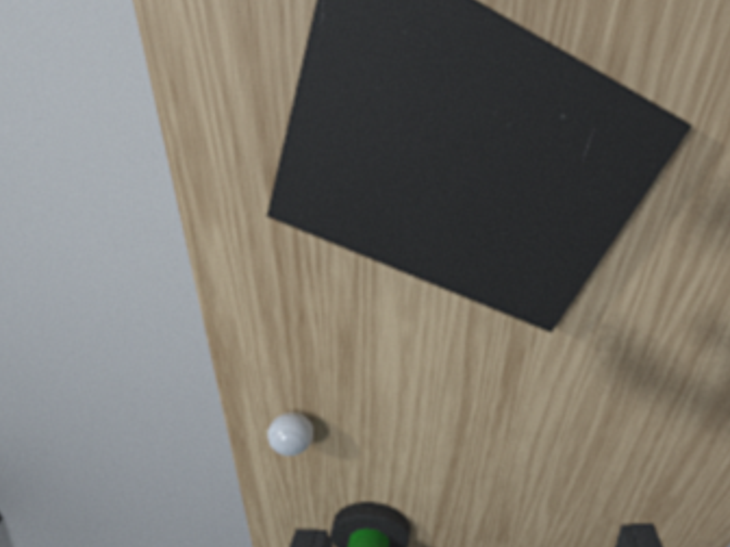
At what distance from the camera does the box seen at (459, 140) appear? 32.9 centimetres
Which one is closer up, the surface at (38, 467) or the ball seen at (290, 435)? the ball seen at (290, 435)
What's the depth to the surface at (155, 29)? 36.1 centimetres
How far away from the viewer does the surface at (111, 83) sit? 123.9 centimetres
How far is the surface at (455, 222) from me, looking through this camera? 35.2 centimetres
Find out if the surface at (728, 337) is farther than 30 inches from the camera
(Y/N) N
